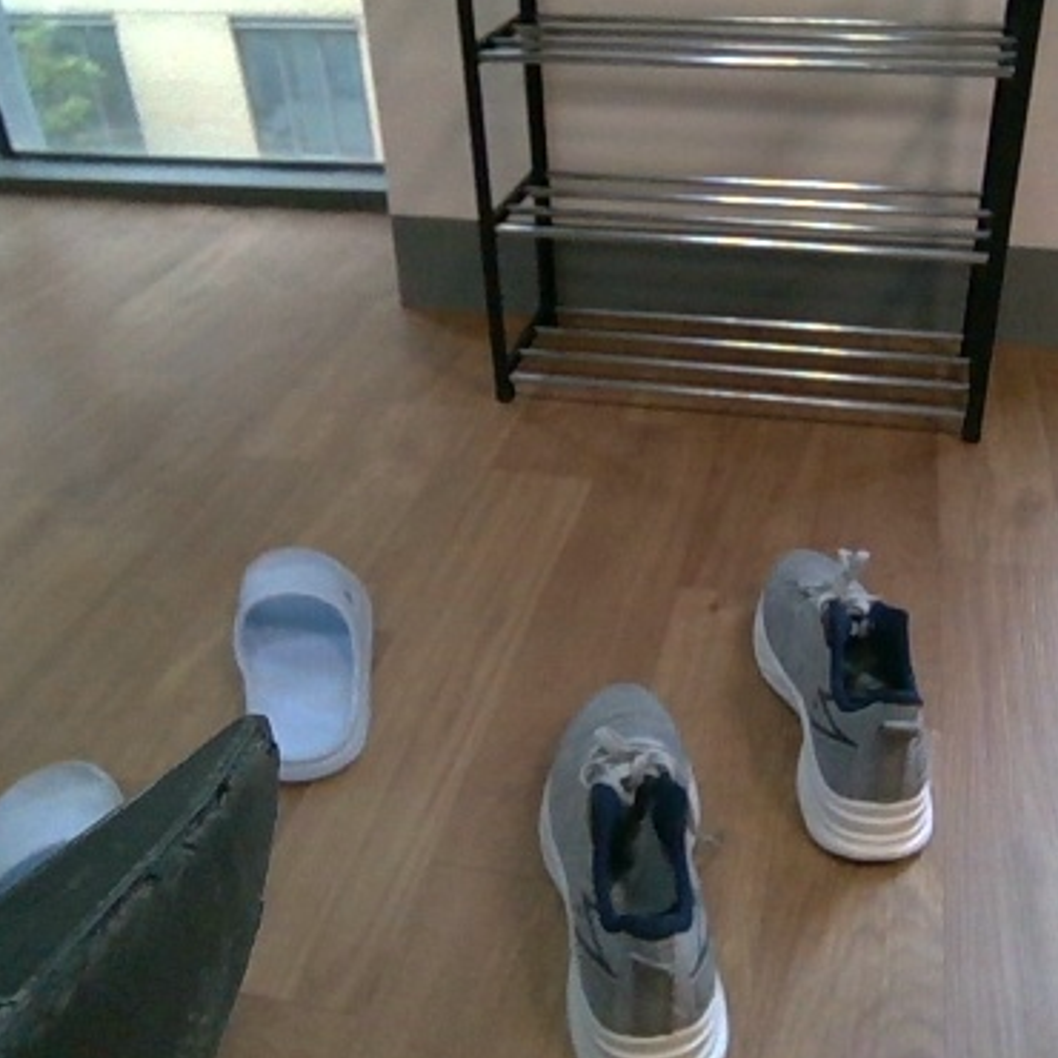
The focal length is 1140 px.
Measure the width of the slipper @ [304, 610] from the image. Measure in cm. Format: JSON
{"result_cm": 9.9}
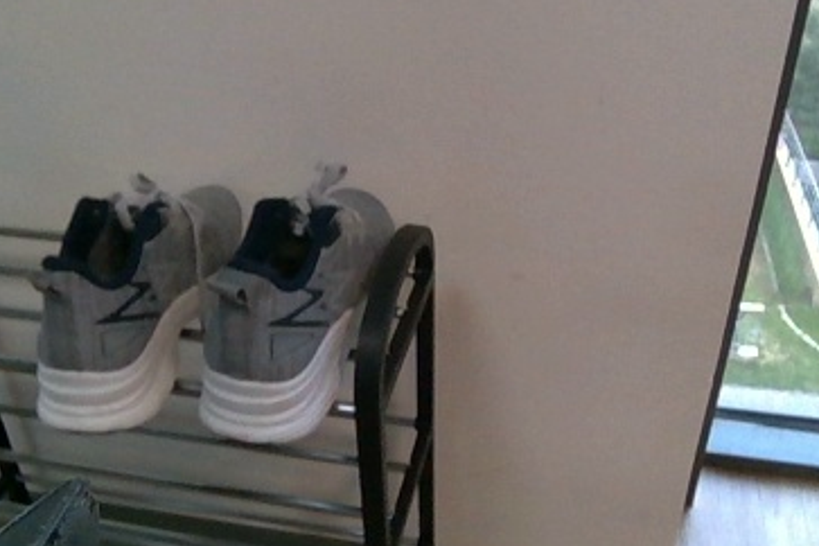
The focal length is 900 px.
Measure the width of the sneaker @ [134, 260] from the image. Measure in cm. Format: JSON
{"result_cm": 9.4}
